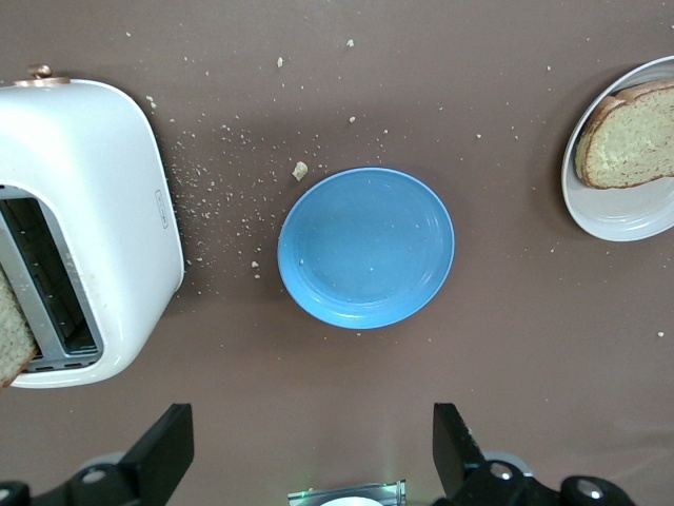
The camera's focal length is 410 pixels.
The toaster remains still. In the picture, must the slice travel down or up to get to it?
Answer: down
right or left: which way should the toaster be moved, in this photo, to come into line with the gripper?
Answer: right
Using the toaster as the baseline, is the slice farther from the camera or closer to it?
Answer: farther
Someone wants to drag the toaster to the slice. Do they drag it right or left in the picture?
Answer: right
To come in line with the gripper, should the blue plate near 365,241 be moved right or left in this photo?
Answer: left
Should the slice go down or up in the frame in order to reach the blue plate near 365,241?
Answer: down
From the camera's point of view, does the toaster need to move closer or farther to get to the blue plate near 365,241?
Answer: farther
